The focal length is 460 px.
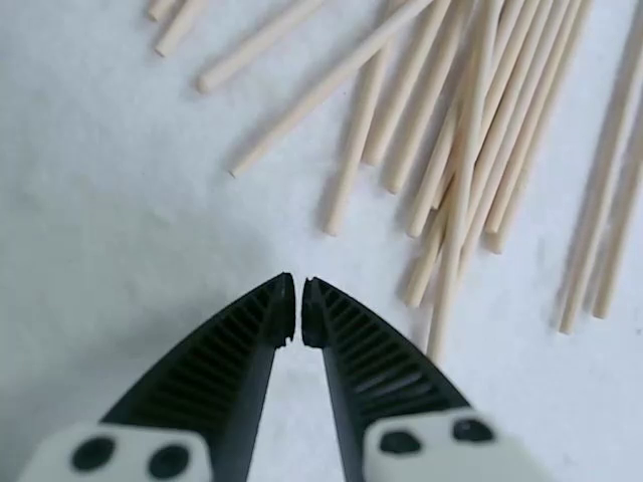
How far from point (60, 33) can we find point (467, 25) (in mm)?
140

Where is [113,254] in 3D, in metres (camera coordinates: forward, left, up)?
(0.138, 0.061, -0.006)

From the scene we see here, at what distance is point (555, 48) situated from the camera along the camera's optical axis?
184 millimetres

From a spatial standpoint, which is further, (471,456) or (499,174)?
(499,174)

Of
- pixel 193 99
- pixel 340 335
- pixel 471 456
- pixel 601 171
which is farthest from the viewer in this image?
pixel 601 171

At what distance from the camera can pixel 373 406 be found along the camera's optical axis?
0.087 metres

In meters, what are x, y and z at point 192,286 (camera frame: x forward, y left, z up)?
(0.145, 0.039, -0.016)

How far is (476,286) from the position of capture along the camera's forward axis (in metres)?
0.180

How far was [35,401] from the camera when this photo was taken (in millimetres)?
131

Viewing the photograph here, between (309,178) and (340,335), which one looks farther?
(309,178)

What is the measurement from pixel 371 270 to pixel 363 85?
6.7 cm

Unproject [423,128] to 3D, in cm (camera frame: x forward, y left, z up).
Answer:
(16.7, -3.9, 3.9)

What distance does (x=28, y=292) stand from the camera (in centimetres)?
13.1

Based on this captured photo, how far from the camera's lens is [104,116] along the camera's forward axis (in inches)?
5.42

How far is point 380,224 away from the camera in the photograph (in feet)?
0.544

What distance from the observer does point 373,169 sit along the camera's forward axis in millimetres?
165

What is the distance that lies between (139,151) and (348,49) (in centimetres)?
8.0

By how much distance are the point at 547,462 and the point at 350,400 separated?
147 mm

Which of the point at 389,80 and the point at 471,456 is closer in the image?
the point at 471,456

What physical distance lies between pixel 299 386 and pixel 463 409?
0.265 ft

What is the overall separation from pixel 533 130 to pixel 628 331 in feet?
0.331

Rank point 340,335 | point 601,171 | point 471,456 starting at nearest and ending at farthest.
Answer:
point 471,456, point 340,335, point 601,171

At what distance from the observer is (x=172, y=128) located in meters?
0.143
